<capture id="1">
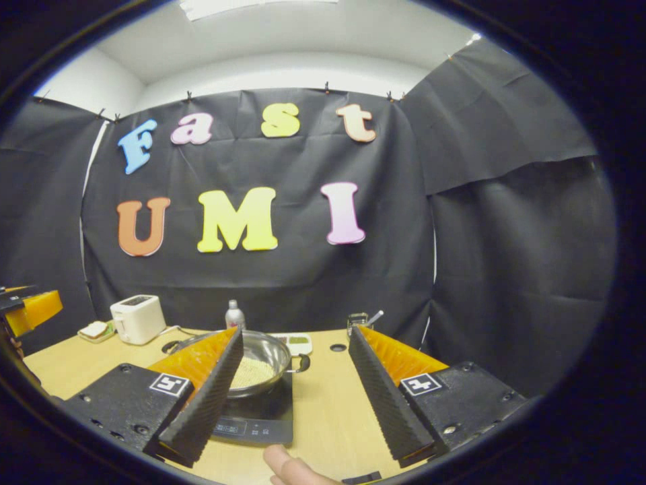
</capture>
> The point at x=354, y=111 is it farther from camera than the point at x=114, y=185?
Yes
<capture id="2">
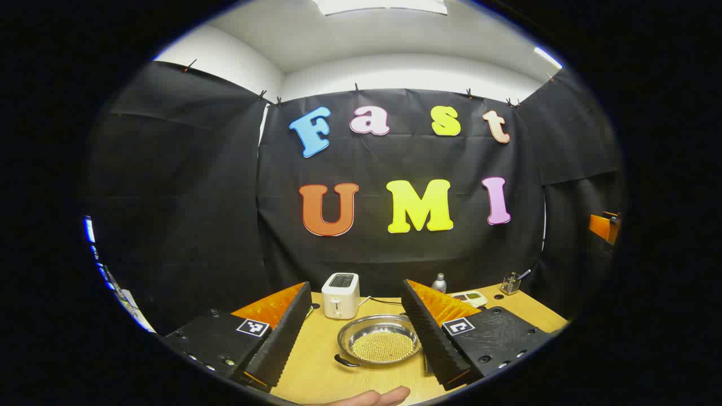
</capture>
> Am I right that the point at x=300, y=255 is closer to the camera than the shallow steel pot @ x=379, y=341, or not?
No
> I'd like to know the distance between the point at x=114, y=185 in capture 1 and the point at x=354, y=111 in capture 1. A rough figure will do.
54 in
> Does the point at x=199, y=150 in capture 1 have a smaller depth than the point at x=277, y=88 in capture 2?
Yes
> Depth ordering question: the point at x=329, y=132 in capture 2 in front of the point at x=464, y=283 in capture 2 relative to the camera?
No
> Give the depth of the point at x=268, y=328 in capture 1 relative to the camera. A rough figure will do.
33 in
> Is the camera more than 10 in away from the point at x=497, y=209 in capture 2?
Yes
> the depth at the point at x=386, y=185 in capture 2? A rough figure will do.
36 in
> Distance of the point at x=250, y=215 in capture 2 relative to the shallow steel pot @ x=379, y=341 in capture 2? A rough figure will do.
34 in
